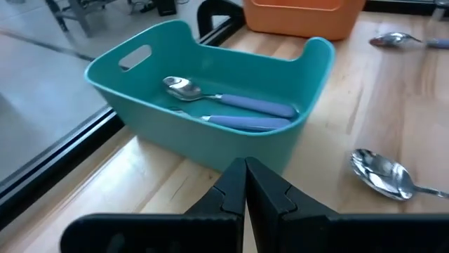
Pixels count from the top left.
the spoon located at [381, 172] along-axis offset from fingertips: 0.06 m
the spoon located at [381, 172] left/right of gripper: right
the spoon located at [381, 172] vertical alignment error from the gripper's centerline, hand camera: down by 0.04 m
